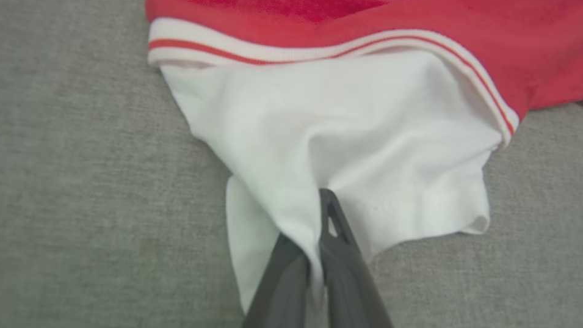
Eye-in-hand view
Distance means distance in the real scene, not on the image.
Find the distance between pixel (314, 85) and pixel (205, 35).
1.7 inches
What distance is pixel (314, 85) from the camera at?
4.1 inches
Can you estimate how far pixel (354, 296) is from pixel (51, 108)?
4.5 inches
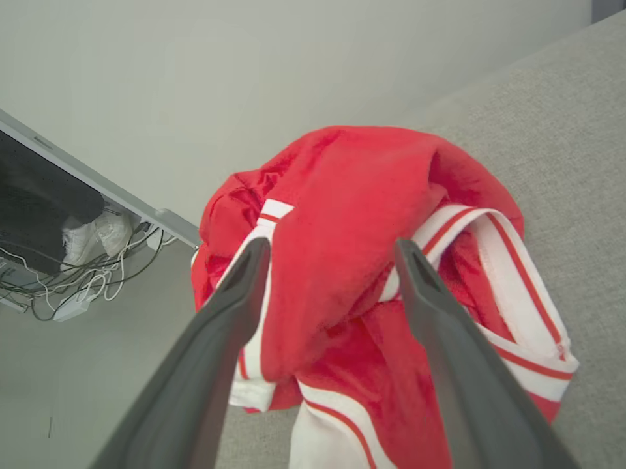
Find the distance between pixel (257, 142) and pixel (568, 209).
23.2 inches
What distance is pixel (257, 142) from the camera at?
26.4 inches
Can you estimate how far pixel (223, 83) is from pixel (106, 380)?
48.1 inches
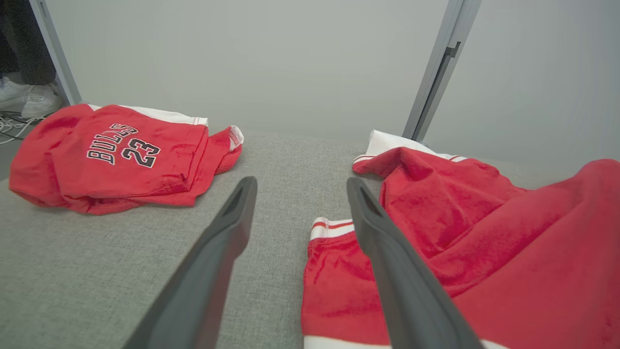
Find the distance between pixel (443, 213) and pixel (306, 31).
20.1 inches
What distance is pixel (282, 223) from the camera at?
8.7 inches
Can you estimate how far pixel (52, 128) is from pixel (267, 257)?
11.4 inches
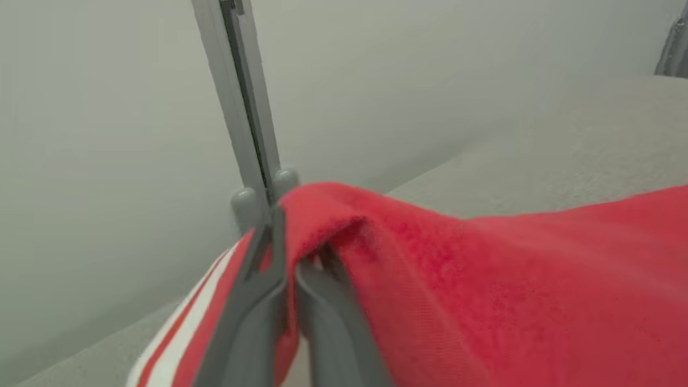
Find the distance between pixel (618, 35) and pixel (162, 2).
34.2 inches
What distance is pixel (501, 149) from the camera at?
16.4 inches
Can you estimate how far pixel (11, 74) is from pixel (85, 12)?
3.7 inches
